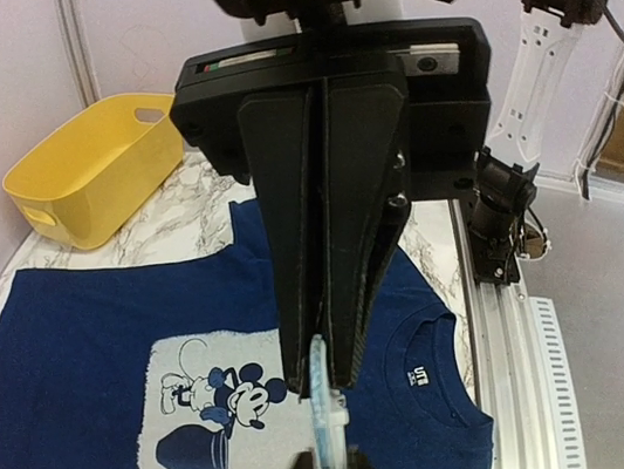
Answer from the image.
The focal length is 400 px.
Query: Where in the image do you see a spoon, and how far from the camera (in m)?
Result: Spoon not found
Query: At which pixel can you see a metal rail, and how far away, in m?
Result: (508, 360), 0.426 m
